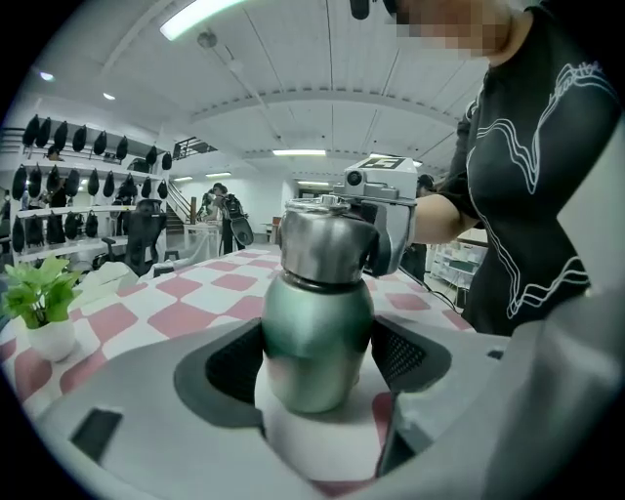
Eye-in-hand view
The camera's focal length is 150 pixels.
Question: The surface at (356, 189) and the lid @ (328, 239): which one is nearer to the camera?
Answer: the lid @ (328, 239)

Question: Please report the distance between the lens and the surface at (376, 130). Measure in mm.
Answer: 2324mm

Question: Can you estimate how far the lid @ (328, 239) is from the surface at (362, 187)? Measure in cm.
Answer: 11.2cm

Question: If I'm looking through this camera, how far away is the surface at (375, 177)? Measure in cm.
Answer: 15.5cm

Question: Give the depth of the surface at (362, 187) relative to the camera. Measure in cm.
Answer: 15.3cm

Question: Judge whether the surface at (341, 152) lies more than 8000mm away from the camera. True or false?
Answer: false

